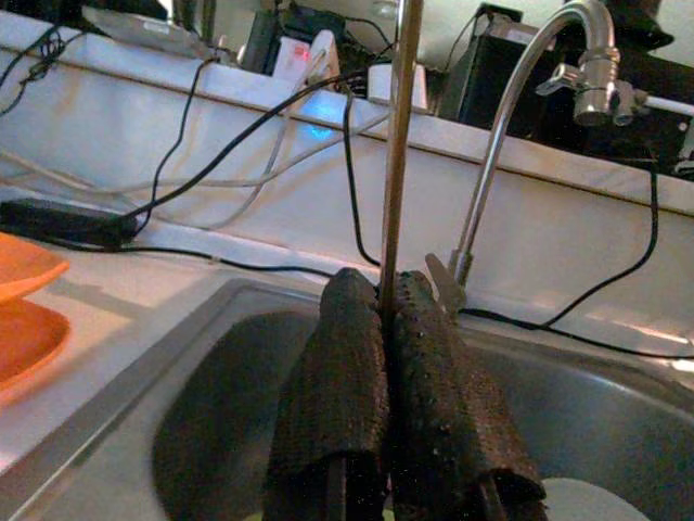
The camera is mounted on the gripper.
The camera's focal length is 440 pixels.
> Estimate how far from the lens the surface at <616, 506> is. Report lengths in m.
0.408 m
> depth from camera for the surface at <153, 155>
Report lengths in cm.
53.2 cm
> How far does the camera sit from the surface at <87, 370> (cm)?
25.2 cm
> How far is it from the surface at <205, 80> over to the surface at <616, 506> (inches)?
24.1 in
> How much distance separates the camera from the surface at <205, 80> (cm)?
50.6 cm
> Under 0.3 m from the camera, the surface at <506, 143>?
no
